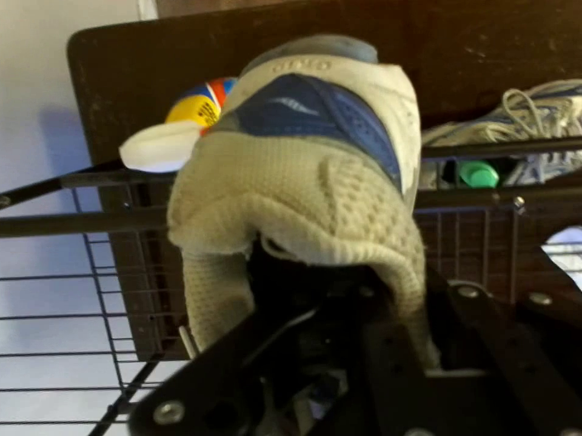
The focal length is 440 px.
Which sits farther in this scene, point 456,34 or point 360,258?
point 456,34

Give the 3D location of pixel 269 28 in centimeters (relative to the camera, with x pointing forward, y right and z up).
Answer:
(54.3, -2.6, 23.0)

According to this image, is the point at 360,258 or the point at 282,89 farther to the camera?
the point at 282,89

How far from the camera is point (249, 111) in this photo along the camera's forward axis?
12.5 centimetres

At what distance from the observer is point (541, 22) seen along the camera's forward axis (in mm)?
498

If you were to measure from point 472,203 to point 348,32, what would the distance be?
1.161ft

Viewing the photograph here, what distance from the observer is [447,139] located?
0.483m

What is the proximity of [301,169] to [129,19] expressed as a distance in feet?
4.222

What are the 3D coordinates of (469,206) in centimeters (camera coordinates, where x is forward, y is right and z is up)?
(25.4, 10.4, 0.7)

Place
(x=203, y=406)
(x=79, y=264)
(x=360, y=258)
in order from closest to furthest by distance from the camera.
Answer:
1. (x=203, y=406)
2. (x=360, y=258)
3. (x=79, y=264)

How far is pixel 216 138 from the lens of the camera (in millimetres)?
121

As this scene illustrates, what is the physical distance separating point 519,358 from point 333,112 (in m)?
0.078

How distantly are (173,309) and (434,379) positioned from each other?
618 mm

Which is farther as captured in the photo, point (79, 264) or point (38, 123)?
point (79, 264)

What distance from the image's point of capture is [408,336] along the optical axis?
9.8cm

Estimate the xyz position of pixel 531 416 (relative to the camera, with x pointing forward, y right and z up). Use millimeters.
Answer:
(72, 40, -33)

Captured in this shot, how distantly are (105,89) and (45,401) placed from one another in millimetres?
635

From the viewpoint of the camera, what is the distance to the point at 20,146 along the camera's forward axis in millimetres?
835

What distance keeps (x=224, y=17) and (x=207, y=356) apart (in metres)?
0.528

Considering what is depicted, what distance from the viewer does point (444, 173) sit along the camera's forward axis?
18.73 inches

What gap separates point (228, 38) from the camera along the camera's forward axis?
55.4cm

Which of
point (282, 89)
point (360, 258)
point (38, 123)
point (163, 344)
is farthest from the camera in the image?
point (38, 123)

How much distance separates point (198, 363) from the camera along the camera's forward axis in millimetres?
99
